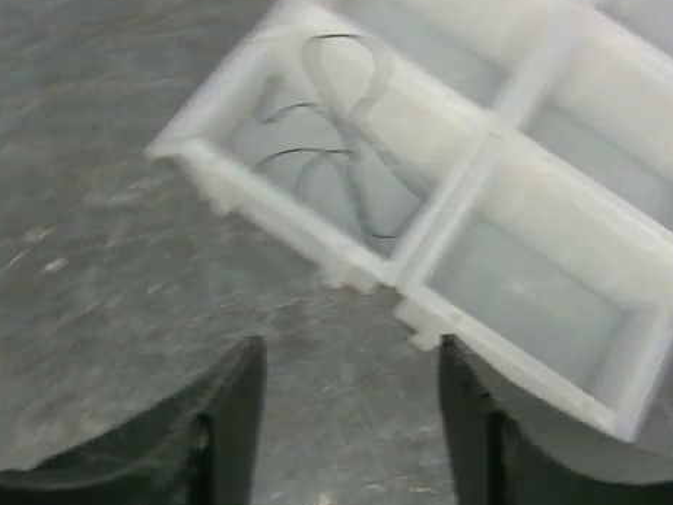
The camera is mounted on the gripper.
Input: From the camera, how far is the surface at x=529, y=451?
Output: 8 cm
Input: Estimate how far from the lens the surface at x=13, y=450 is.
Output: 34 cm
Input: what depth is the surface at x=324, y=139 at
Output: 42 cm
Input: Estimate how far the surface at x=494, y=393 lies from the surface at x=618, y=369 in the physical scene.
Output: 32 cm
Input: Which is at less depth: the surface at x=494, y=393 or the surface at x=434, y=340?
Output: The surface at x=494, y=393
